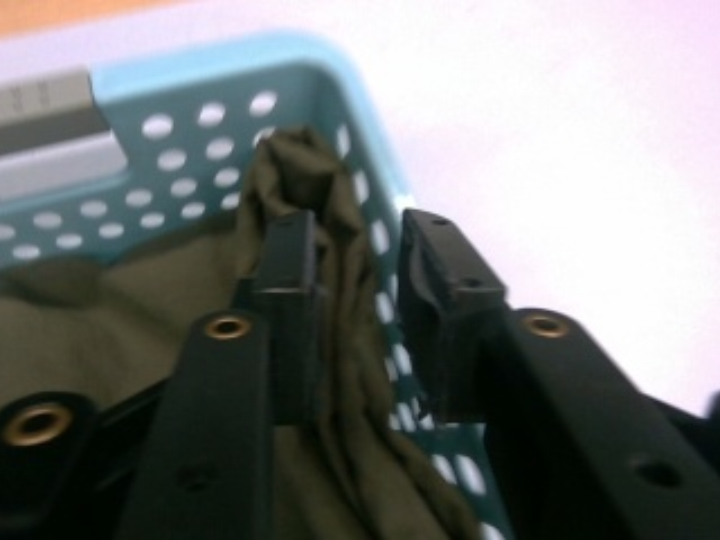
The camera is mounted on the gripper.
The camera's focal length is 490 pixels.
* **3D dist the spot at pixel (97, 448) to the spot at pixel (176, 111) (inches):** 4.0
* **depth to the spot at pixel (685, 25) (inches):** 10.7
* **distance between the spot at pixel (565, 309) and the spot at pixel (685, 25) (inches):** 7.2
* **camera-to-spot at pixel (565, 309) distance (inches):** 8.2
